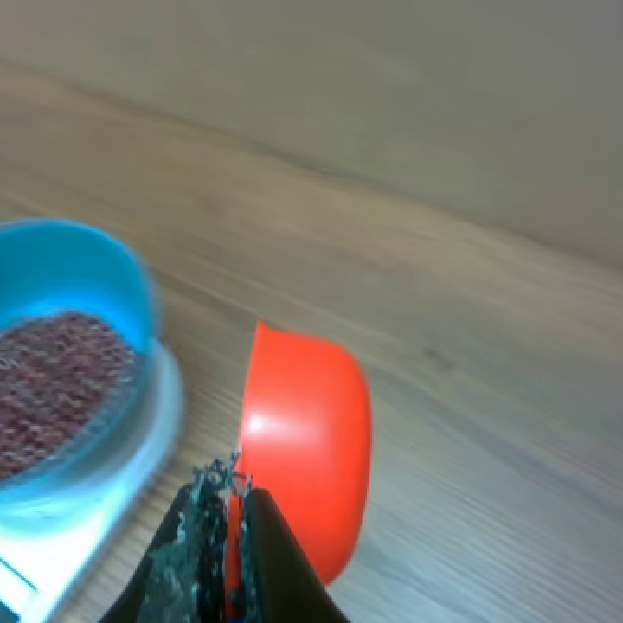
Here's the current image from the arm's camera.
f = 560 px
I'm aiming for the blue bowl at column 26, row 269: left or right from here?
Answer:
left
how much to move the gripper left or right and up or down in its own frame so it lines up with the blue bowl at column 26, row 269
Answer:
13.8 cm to the left, then 5.4 cm down
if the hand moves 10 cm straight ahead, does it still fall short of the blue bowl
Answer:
yes
